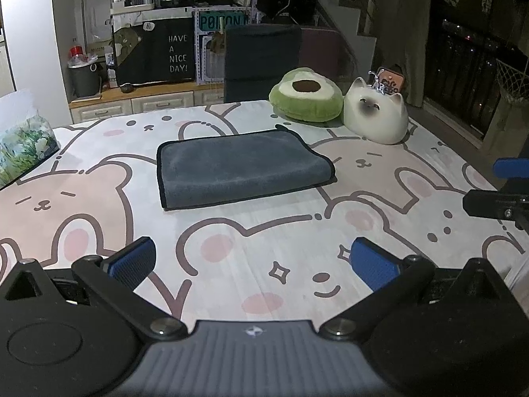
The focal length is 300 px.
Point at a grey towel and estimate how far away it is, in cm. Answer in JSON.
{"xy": [202, 172], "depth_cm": 50.9}
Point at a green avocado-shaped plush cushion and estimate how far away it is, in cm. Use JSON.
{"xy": [305, 96], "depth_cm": 65.4}
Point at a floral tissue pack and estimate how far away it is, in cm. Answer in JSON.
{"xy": [16, 139], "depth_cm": 47.1}
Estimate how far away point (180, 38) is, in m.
2.004
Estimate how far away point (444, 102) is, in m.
2.625
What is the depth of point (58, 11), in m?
1.555
